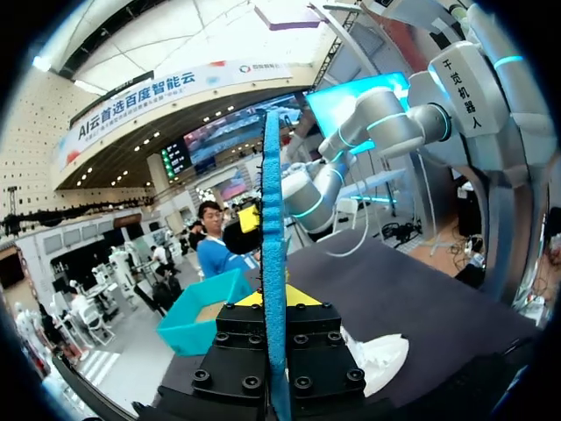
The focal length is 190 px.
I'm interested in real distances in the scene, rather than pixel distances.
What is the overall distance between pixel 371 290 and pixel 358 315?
0.108 m

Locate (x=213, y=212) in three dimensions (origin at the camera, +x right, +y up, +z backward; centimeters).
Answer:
(-54.4, 2.0, -148.2)

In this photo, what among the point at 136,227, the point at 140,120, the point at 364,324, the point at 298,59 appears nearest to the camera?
the point at 364,324

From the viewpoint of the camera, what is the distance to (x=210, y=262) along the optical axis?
4.702ft

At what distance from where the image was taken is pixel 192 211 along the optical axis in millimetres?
6651

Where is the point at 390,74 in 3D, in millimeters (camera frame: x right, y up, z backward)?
(1057, 1325, -1130)

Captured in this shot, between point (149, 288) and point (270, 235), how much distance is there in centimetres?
618.6

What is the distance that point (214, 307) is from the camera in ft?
2.551

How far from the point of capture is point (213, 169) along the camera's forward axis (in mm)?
6439

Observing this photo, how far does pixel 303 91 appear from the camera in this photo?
5768 mm

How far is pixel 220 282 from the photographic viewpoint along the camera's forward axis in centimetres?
80.9

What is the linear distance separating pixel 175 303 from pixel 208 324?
0.999 feet

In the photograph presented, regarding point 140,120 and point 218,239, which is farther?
point 140,120

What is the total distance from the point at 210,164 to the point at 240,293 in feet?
21.585

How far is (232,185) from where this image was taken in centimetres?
656.0

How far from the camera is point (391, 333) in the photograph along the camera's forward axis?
31.3 centimetres

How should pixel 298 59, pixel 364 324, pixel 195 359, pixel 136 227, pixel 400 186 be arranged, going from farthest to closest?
pixel 136 227, pixel 298 59, pixel 400 186, pixel 195 359, pixel 364 324

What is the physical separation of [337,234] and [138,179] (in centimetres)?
869.9

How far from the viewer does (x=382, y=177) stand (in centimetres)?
237.9

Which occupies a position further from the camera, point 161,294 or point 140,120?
point 140,120

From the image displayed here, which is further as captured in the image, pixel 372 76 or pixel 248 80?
pixel 248 80

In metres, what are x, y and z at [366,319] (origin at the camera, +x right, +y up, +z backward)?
(0.238, -0.283, -0.403)

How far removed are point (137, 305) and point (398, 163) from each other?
693.3 cm
